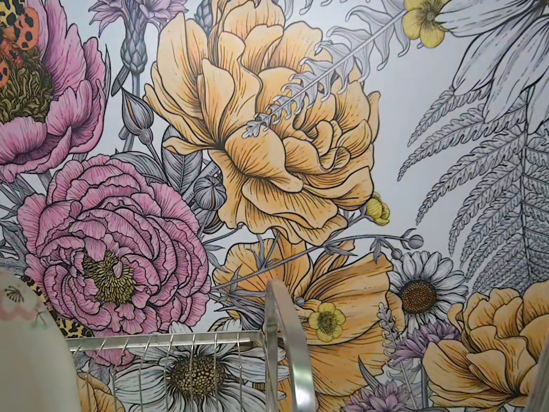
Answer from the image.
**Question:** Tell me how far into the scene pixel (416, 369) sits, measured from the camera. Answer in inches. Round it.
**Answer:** 23 in from the camera.

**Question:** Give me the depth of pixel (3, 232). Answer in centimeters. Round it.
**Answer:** It's 60 cm away.

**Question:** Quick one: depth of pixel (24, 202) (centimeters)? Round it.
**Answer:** That's 58 cm.

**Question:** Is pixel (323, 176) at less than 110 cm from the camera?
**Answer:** Yes

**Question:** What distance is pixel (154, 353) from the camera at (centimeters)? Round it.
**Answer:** Pixel (154, 353) sits about 61 cm away.

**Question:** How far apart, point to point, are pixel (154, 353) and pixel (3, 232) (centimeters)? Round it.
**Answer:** 33 cm or so.

